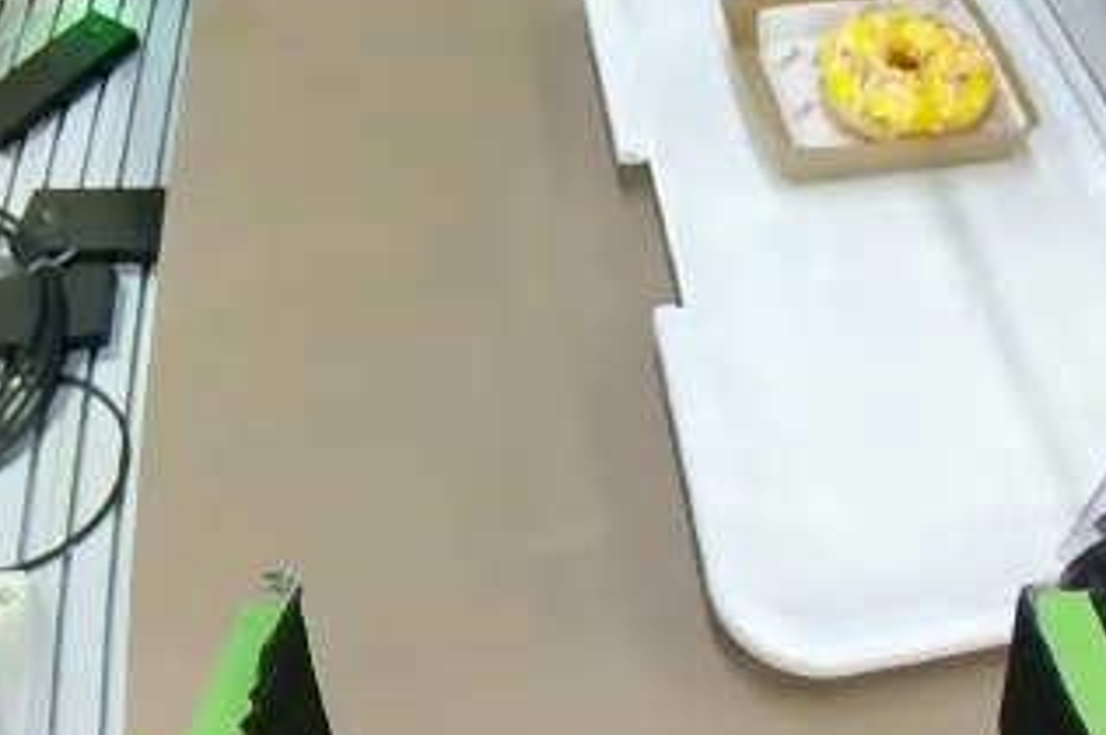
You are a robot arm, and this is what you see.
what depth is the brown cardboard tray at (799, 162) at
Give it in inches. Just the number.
24.9

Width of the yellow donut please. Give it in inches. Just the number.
3.7

